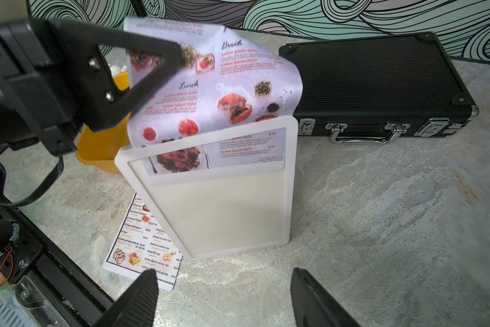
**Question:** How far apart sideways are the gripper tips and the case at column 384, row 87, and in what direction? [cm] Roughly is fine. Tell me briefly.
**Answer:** Estimate: 29 cm to the right.

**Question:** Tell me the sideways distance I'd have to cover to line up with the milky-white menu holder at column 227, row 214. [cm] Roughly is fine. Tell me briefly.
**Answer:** It comes to 1 cm to the right.

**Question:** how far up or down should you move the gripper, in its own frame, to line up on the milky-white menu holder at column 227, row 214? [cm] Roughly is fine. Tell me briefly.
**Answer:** Shift 6 cm down.

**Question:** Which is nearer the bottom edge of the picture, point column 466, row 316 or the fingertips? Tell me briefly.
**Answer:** Point column 466, row 316 is nearer the bottom of the picture than the fingertips.

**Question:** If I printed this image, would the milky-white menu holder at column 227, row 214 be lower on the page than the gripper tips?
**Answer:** No.

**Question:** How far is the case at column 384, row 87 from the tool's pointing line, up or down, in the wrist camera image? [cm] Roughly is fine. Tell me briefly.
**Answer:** About 6 cm up.

